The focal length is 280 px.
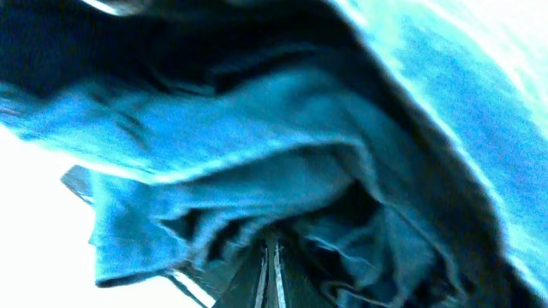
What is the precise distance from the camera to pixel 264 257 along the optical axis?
7.9cm

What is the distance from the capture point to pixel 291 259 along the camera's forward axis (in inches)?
2.98

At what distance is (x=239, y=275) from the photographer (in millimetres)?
68

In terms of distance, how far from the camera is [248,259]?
76 millimetres
